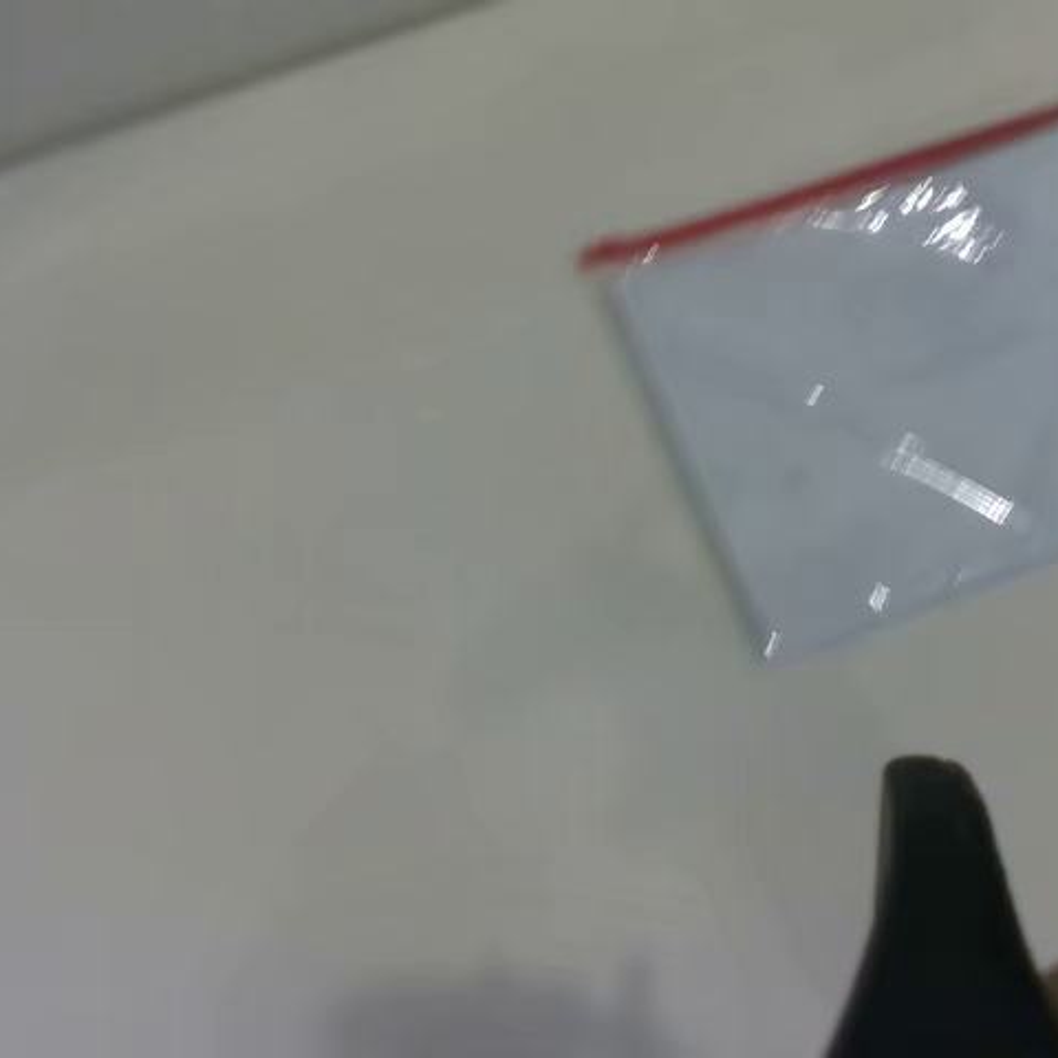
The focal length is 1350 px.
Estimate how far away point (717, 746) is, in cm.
51.3
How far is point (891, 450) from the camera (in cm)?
53.8
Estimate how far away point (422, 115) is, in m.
0.567
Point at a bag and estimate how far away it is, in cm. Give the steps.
Location: (962, 373)
Edge pixels: (873, 164), (1024, 569)
Size in the image = sqrt((1024 - 873)**2 + (569 - 164)**2) = 432 px
True size ~ 18.1 cm
Distance from the camera = focal length * true size / size in the image = 1350 * 18.1 / 432 = 56.6 cm
